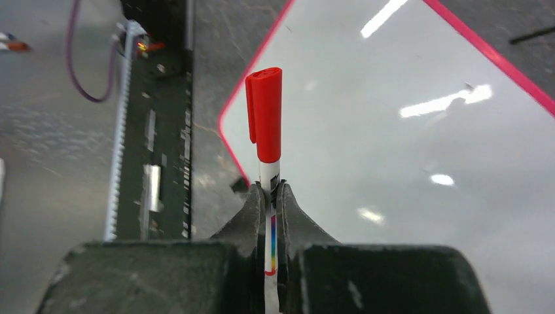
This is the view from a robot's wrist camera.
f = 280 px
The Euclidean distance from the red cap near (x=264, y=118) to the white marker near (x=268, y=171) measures 0.028 metres.
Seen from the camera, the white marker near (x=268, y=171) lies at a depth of 0.131 metres.
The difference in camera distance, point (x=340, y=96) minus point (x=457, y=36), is 0.070 metres.
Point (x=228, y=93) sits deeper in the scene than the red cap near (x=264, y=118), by 0.342 metres.
